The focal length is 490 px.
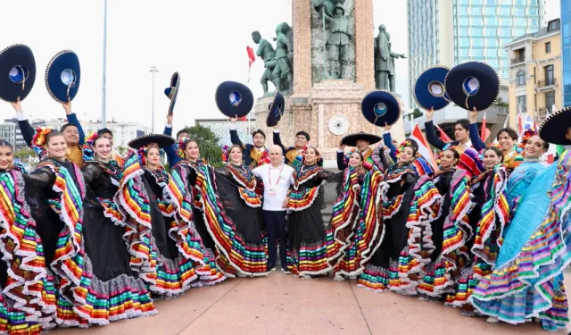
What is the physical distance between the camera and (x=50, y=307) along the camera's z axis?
3688mm

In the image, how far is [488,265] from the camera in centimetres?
416

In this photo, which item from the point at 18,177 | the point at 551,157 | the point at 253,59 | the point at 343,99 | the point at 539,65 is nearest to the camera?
the point at 18,177

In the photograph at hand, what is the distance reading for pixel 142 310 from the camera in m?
4.28

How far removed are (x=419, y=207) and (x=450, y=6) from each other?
79.7 meters

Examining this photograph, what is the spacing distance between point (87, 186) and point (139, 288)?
3.33ft

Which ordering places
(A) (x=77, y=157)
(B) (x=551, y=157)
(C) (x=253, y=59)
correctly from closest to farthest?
(A) (x=77, y=157) < (B) (x=551, y=157) < (C) (x=253, y=59)

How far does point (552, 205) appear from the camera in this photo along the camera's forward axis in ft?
12.1

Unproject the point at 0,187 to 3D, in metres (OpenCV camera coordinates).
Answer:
(-2.01, 0.14, 3.43)

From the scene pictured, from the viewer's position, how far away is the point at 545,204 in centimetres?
376

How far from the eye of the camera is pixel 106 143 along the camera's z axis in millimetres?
4445

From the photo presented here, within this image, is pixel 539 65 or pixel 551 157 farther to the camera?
pixel 539 65

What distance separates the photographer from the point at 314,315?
4.25m

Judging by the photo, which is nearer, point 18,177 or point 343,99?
point 18,177

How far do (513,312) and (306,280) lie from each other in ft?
7.58

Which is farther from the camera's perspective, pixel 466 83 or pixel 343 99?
pixel 343 99

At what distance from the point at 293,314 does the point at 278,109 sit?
3.52 metres

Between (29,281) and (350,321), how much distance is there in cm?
251

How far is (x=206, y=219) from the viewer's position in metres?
5.38

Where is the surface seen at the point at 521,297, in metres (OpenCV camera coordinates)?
(1.86, 1.02, 3.84)

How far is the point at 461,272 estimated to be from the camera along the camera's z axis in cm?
444

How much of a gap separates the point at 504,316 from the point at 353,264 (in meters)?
1.84

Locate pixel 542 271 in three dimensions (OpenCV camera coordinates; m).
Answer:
(1.94, 0.78, 3.67)
